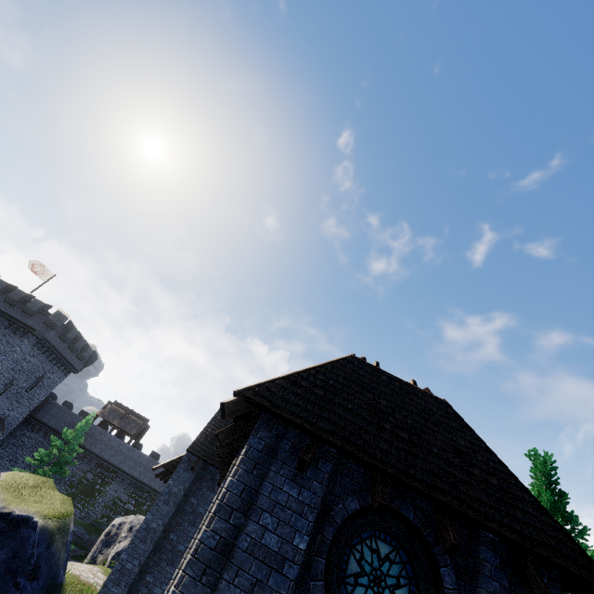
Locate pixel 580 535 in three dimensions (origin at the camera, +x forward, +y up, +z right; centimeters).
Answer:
(791, -636, 755)

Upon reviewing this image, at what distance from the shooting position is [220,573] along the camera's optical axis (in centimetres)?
439

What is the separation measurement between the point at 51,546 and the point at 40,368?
40.0 meters

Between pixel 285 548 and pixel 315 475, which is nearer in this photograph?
pixel 285 548

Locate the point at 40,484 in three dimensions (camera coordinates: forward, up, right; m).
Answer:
(5.72, -3.60, -4.94)

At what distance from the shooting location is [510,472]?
6.61 metres

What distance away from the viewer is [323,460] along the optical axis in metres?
5.37

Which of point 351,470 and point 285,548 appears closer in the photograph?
point 285,548

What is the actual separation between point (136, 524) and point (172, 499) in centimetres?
873

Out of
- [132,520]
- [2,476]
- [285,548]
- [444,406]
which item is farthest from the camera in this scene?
[132,520]

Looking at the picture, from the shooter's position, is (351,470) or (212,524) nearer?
(212,524)

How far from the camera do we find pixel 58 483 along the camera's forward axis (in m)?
35.8

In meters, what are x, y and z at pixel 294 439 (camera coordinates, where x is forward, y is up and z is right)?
(5.49, -2.63, -0.04)

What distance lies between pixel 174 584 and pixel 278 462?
2.11 metres

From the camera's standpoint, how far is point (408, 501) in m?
5.52

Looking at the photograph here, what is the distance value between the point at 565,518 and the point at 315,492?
861cm

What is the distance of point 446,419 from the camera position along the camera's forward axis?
7.68m

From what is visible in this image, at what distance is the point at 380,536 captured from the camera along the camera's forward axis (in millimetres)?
5355

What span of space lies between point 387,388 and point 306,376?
2.52 m

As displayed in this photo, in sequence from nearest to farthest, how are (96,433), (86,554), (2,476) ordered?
(2,476), (86,554), (96,433)

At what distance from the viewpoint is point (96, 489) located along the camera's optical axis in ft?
118

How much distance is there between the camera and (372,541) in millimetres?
5293

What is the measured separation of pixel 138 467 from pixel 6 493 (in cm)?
4083
